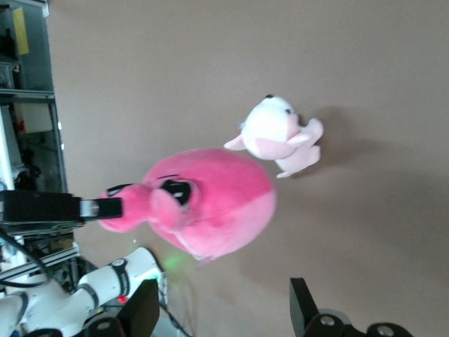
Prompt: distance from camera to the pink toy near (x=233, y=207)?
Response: 38.8 centimeters

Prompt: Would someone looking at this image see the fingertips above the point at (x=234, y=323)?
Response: Yes

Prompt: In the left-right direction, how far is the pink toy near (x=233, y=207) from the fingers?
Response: Right by 0.1 centimeters

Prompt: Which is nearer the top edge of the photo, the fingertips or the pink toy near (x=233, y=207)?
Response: The pink toy near (x=233, y=207)

